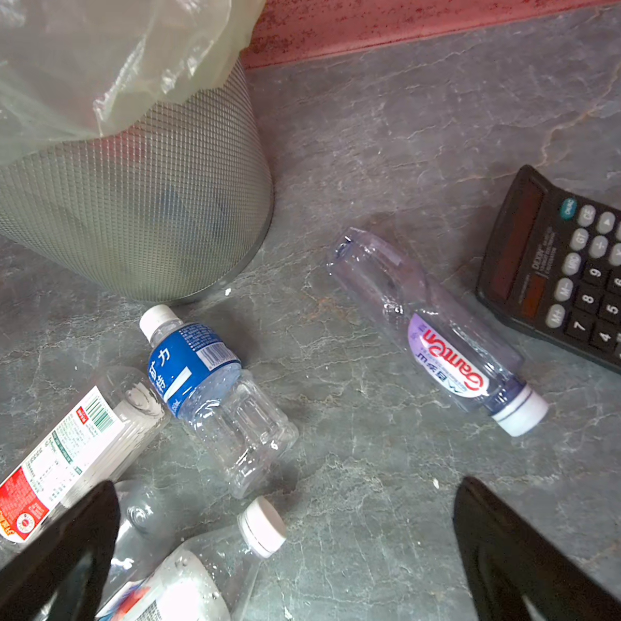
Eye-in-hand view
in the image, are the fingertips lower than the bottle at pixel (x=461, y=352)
yes
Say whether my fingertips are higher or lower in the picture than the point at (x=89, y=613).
higher
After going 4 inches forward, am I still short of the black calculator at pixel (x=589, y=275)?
yes
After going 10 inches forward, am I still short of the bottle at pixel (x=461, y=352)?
no
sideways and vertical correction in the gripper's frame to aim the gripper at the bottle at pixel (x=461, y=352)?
right by 12.5 centimetres, down by 4.8 centimetres
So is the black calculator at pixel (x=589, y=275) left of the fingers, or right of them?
right
